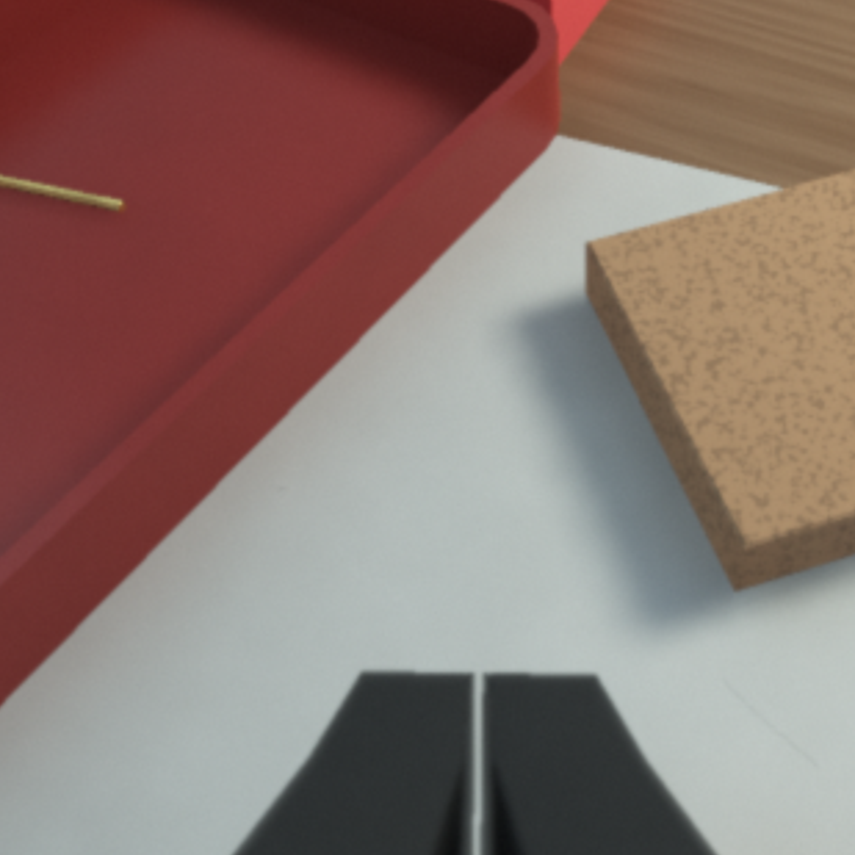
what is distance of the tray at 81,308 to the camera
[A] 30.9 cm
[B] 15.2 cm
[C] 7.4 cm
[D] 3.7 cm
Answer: A
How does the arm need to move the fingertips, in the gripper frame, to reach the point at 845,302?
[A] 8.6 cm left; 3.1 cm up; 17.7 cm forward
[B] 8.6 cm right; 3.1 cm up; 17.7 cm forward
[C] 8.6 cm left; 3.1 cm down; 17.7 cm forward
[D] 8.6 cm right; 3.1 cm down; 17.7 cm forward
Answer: B
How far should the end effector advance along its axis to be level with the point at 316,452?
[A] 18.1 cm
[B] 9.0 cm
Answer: A
